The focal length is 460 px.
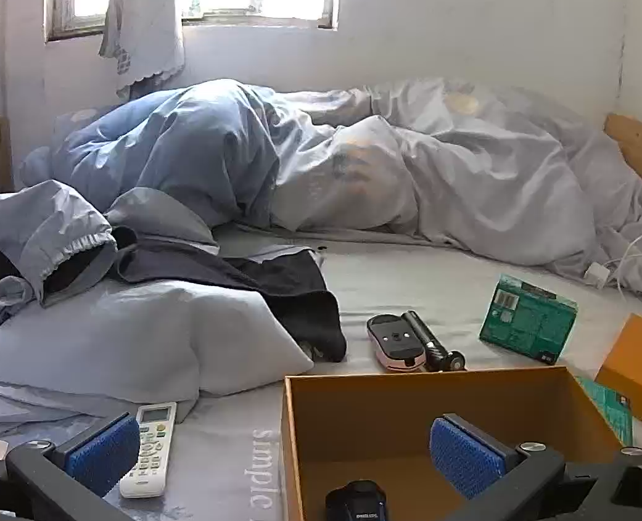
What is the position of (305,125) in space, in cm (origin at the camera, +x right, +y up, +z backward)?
(-3.5, 33.3, -110.4)

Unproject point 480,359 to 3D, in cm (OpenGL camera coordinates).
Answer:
(23.5, -14.0, -63.7)

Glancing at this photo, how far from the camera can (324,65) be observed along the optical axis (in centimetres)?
136.4

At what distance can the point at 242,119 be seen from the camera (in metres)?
0.87

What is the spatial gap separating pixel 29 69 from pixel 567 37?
186.8 cm

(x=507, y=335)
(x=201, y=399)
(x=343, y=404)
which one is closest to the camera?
(x=343, y=404)

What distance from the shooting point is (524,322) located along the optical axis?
2.103ft

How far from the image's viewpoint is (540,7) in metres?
1.34

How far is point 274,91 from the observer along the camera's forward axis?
130.5cm

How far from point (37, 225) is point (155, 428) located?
0.31 metres

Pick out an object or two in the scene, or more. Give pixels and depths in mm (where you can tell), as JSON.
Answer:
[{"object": "dark blue shaver", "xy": [358, 518], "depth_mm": 332}, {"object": "white remote", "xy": [150, 450]}]

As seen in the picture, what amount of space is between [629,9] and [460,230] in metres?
1.34

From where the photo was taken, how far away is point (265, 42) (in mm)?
1320

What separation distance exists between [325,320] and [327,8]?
1.16 metres

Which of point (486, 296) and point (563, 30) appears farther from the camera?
point (563, 30)

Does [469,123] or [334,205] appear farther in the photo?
[469,123]

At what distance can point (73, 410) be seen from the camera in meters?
0.45

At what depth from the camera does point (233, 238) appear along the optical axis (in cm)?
94.1
